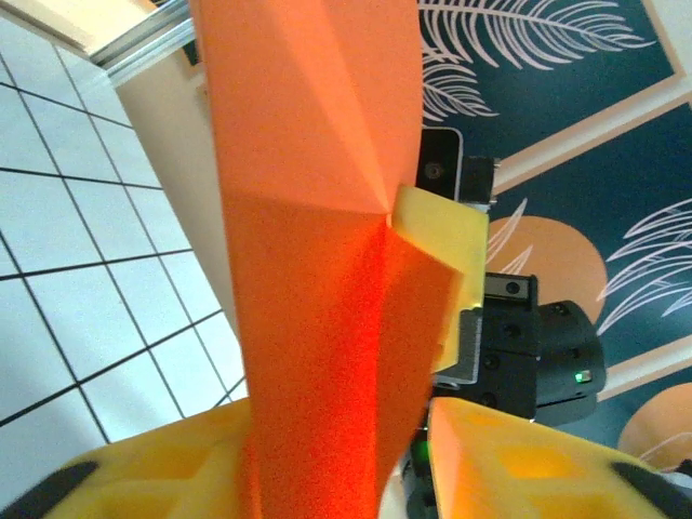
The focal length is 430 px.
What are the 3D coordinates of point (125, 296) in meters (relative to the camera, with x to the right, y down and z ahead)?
(-0.233, 0.037, 0.454)

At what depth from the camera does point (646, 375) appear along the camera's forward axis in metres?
0.639

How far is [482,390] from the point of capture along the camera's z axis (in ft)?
0.531

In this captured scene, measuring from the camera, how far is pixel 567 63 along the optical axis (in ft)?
1.953

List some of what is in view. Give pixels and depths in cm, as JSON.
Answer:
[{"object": "paper", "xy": [315, 216], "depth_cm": 7.9}]

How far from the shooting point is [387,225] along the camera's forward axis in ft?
0.349

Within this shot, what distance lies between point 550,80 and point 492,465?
666 millimetres

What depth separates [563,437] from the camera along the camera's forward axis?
0.071 meters

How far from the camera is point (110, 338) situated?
1.332ft

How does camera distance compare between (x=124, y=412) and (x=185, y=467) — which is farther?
(x=124, y=412)

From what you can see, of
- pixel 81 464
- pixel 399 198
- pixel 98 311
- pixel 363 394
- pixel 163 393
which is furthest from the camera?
pixel 163 393

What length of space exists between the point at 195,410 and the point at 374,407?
1.452 feet

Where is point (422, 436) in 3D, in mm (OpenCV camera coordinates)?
(47, 105, 258)

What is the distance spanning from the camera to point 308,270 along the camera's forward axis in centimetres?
7.6

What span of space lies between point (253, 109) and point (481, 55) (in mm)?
647

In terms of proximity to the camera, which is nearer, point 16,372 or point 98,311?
point 16,372

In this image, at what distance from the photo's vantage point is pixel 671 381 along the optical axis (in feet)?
2.089

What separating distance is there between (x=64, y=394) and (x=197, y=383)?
0.584ft
